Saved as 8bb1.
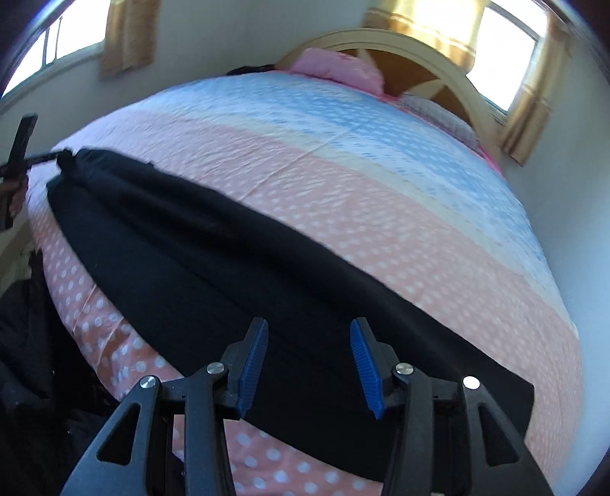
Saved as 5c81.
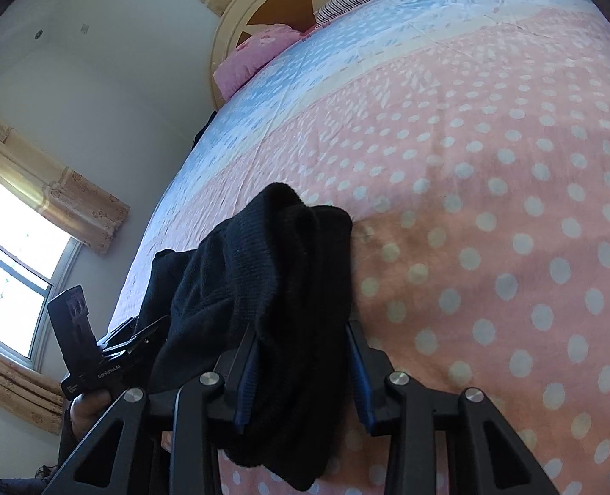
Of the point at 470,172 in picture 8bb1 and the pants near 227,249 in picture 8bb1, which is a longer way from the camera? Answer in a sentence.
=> The point at 470,172 in picture 8bb1 is the more distant one.
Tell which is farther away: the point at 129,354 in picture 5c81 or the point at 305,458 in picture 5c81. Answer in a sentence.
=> The point at 129,354 in picture 5c81 is further away.
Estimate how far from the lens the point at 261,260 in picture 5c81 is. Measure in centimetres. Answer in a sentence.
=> I'd estimate 11.8 cm.
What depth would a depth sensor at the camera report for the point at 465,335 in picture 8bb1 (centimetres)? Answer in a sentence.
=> The camera is 20.7 cm from the point at 465,335 in picture 8bb1.
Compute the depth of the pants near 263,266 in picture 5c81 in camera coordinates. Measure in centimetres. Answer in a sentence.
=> It's about 11.6 cm away.
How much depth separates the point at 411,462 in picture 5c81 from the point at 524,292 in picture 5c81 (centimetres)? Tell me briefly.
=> Looks like 2.7 cm.
